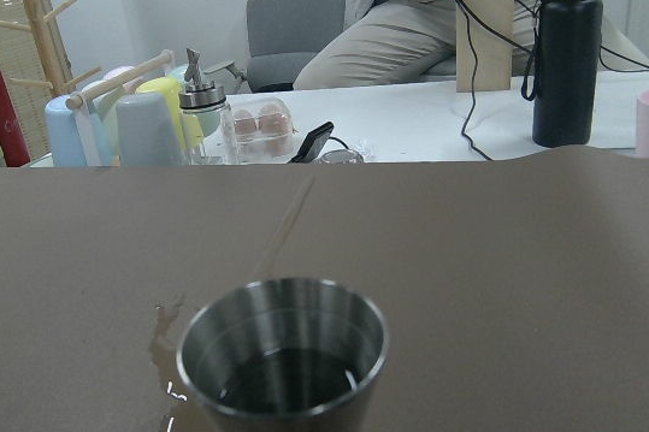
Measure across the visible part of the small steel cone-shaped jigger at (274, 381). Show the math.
Physical size ≈ 4.6 cm
Edge pixels: (177, 347), (366, 414)
Apparent size = √((366 − 177)² + (414 − 347)²) = 201 px
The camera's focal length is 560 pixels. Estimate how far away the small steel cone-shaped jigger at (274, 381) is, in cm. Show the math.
Depth = focal length × physical size ÷ apparent size = 560 × 4.6 ÷ 201 = 12.8 cm
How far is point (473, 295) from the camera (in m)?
0.319
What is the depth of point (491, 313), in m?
0.303
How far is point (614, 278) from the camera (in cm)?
31.3
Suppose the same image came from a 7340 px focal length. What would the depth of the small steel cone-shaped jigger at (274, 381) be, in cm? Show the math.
Depth = focal length × physical size ÷ apparent size = 7340 × 4.6 ÷ 201 = 168.0 cm
